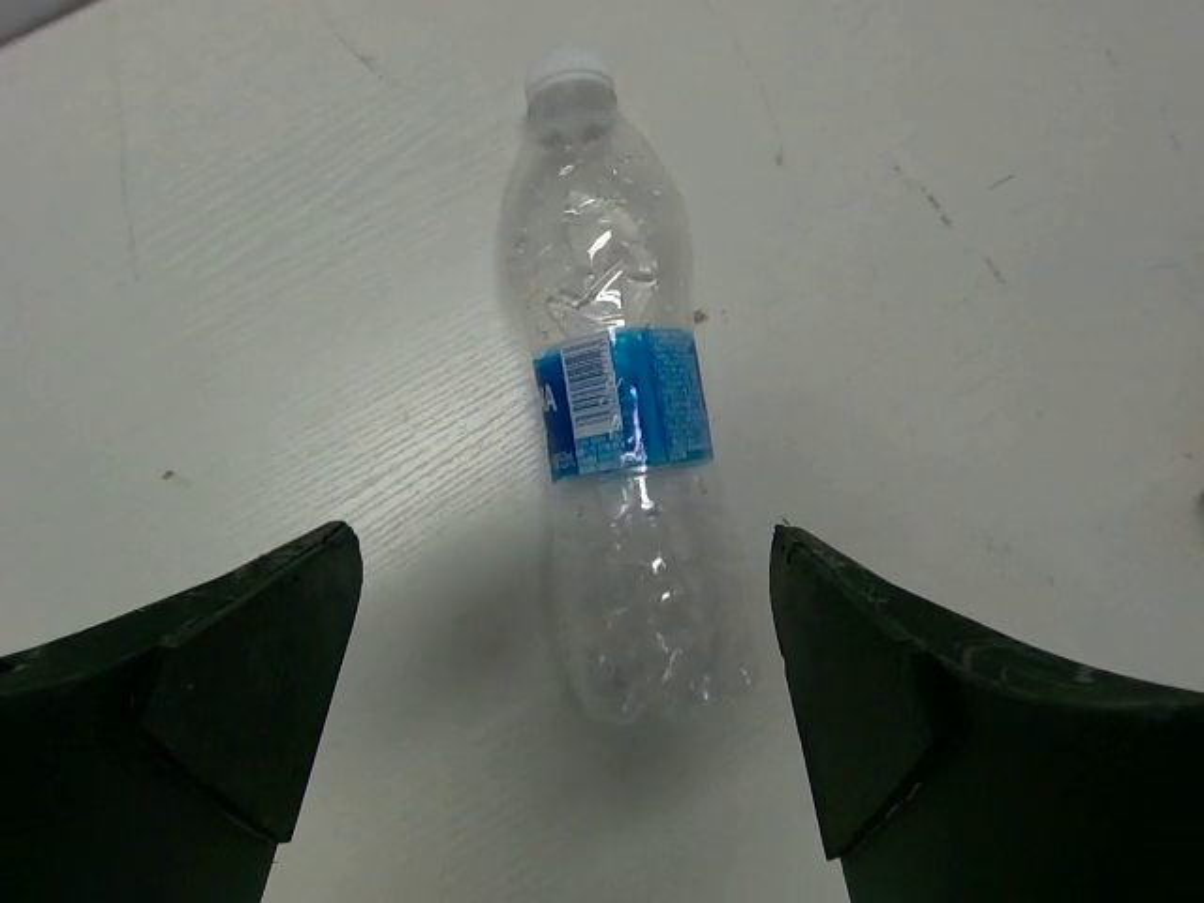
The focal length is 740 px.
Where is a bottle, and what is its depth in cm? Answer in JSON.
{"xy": [646, 578], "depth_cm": 28.4}
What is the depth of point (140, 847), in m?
0.080
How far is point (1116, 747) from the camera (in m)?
0.050
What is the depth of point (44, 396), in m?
0.266
